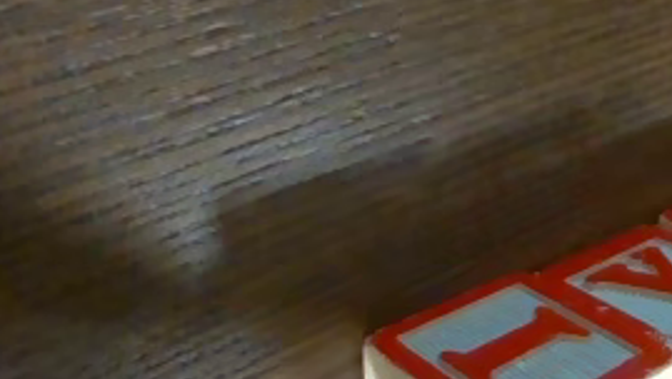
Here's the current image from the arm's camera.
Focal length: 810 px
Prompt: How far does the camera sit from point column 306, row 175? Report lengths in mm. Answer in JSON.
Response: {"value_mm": 95}

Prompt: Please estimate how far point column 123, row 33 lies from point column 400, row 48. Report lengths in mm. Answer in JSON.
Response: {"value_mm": 32}

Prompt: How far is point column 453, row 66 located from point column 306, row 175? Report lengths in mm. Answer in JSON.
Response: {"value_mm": 24}

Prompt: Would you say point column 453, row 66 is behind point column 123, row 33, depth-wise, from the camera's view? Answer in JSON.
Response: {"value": true}

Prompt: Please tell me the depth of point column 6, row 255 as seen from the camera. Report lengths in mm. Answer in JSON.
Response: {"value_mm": 80}

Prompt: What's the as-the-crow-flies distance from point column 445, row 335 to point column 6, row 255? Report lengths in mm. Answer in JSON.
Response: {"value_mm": 54}

